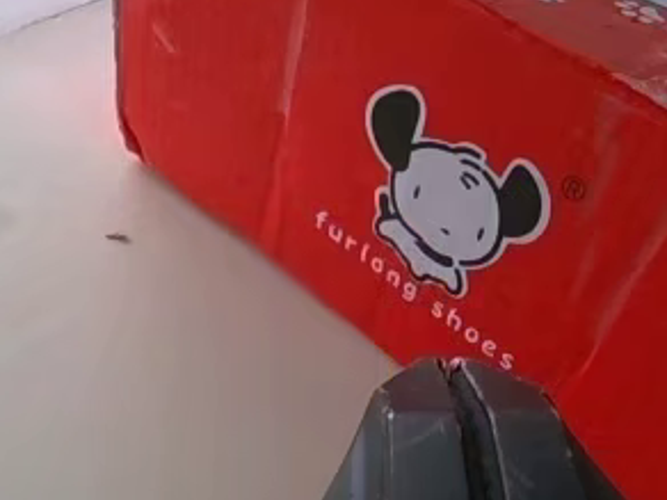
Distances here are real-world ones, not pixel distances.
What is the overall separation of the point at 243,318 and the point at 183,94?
5.5 cm

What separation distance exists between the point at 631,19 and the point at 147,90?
11.7 cm

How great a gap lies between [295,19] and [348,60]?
1.4 cm

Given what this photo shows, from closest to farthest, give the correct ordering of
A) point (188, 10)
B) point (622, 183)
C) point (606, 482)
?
point (606, 482)
point (622, 183)
point (188, 10)

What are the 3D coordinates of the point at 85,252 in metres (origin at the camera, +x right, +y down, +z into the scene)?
(-0.058, 0.001, 0.216)

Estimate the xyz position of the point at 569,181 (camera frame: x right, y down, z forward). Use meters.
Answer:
(0.041, -0.012, 0.155)

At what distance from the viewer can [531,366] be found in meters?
0.177

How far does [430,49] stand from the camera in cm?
16.4

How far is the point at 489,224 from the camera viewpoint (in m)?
0.170

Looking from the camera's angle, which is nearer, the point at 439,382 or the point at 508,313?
the point at 439,382

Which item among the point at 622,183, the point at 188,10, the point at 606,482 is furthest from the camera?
the point at 188,10

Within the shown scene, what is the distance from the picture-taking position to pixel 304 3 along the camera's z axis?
0.591ft

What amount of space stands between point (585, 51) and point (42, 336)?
124mm

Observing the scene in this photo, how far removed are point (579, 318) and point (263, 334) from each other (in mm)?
75

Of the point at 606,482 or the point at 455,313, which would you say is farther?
the point at 455,313

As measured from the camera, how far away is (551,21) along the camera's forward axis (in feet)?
0.512

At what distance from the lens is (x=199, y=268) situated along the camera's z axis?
219 mm

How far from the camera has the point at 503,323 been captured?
178mm

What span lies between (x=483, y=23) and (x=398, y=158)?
0.111 ft

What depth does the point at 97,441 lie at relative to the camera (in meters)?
0.176

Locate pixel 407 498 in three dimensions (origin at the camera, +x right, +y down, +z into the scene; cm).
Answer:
(0.5, 1.8, 6.5)

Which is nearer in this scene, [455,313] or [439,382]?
[439,382]

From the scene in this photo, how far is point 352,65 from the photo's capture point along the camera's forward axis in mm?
178
